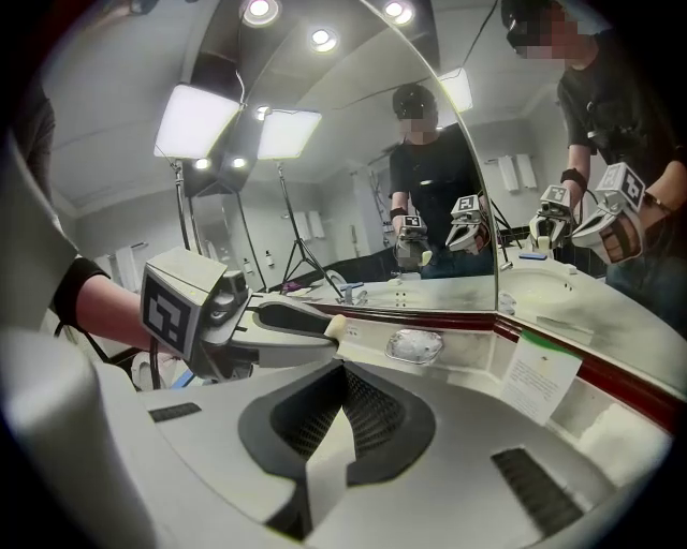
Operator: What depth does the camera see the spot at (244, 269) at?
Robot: 5.0 feet
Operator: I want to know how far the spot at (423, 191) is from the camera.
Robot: 2.4 feet
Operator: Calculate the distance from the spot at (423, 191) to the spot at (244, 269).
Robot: 5.5 feet
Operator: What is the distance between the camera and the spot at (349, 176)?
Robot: 6.2 feet
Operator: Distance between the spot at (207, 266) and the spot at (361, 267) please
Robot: 6.9 feet
